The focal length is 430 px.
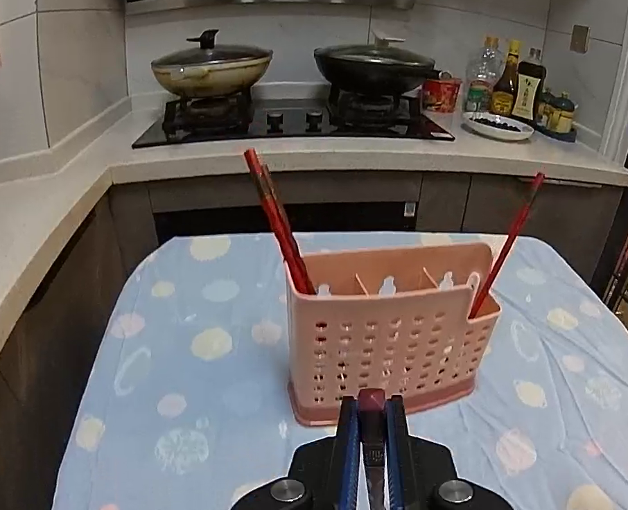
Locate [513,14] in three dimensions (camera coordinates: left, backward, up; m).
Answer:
(-0.666, -1.220, 0.876)

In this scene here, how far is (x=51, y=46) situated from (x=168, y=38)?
1.773 ft

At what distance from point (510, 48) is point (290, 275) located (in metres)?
1.220

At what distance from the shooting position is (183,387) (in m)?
0.397

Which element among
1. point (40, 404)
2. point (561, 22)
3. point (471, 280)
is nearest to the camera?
point (471, 280)

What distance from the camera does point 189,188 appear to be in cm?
86.2

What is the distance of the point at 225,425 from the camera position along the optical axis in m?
0.360

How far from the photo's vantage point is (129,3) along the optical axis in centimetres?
105.9

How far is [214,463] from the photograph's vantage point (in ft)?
1.068

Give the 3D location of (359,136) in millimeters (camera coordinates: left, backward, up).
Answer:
(-98, -944, 270)

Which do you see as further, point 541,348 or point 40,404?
point 40,404

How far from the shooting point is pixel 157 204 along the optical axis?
86.8cm

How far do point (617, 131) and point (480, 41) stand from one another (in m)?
0.576

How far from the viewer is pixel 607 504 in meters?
0.265

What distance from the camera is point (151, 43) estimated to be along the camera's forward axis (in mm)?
1186

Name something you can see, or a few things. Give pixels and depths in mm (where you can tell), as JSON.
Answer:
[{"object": "pink perforated utensil basket", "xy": [392, 346], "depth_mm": 328}, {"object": "dark red chopstick", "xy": [373, 471]}]

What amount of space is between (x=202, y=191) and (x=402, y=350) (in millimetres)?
654

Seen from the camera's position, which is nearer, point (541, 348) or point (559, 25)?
point (541, 348)
